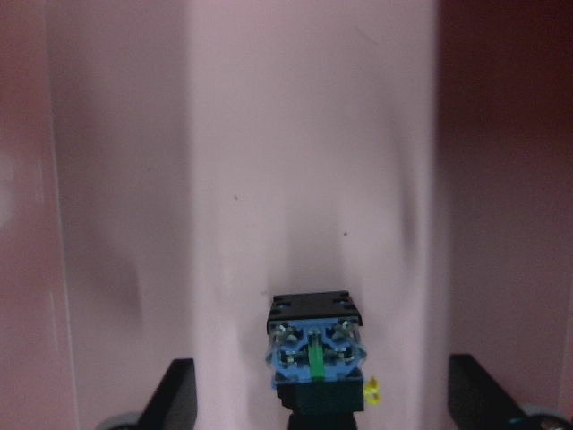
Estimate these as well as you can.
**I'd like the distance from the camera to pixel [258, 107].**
16.6 centimetres

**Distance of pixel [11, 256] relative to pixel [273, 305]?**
11.5 centimetres

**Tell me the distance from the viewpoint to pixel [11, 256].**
17.8 centimetres

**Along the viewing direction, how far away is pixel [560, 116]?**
16.3 centimetres

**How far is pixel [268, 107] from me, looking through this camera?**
16.6 centimetres

